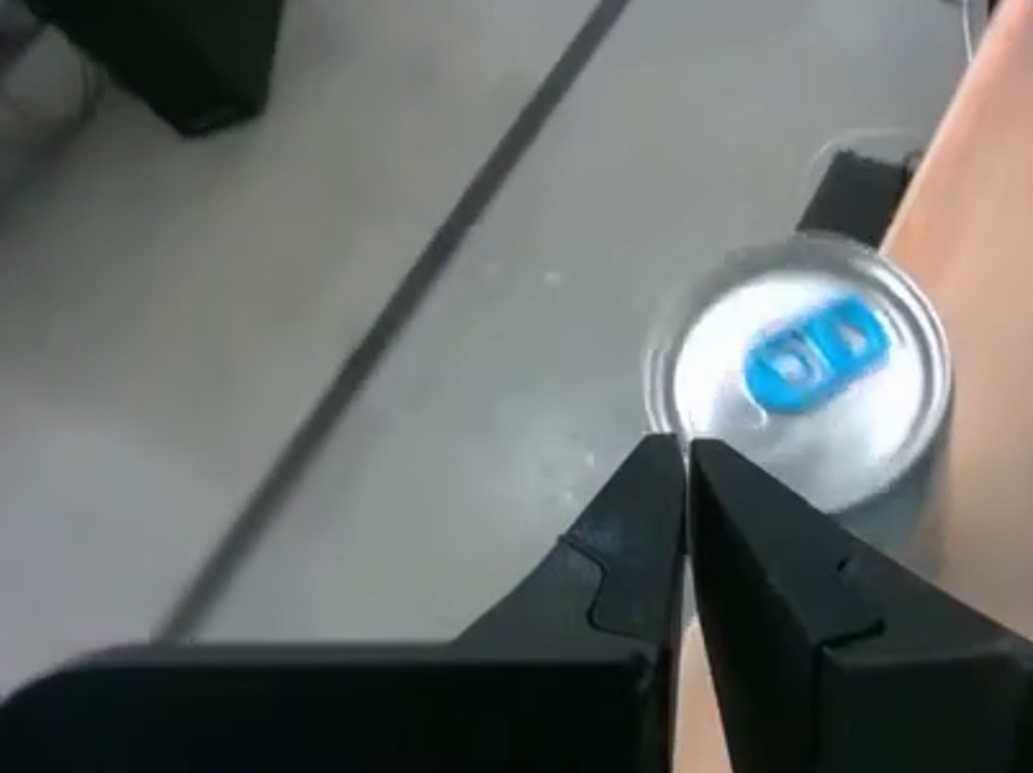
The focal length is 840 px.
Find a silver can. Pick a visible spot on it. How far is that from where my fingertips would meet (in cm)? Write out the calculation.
Where the fingertips would meet: pixel (685, 471), depth ~ 11.0 cm
Silver can: pixel (797, 355), depth ~ 14.1 cm
Ahead = object depth - fingertip depth = 14.1 - 11.0 = 3.1 cm
Right of the fingertips ~ 2.2 cm
Down from the fingertips ~ -1.4 cm
Total distance = sqrt(ahead**2 + right**2 + down**2) = sqrt(3.1**2 + 2.2**2 + (-1.4)**2) = 4.1 cm
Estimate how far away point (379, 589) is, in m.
1.387
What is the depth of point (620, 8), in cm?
182.9
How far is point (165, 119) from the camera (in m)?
2.081
